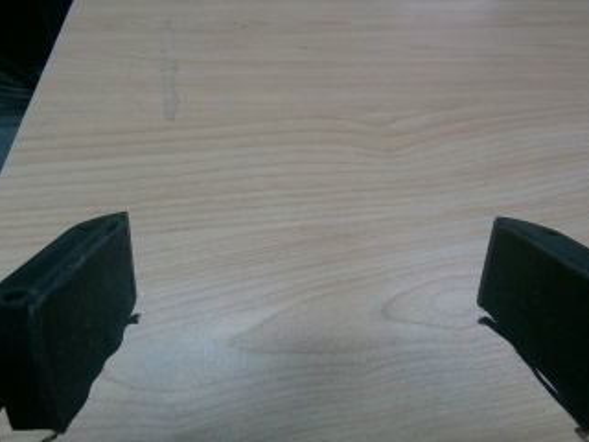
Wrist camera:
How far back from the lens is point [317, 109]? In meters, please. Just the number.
0.25
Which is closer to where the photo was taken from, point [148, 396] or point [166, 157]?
point [148, 396]
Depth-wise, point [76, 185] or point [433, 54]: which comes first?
point [76, 185]
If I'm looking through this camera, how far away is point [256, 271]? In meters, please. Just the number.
0.16
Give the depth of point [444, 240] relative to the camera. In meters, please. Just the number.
0.18
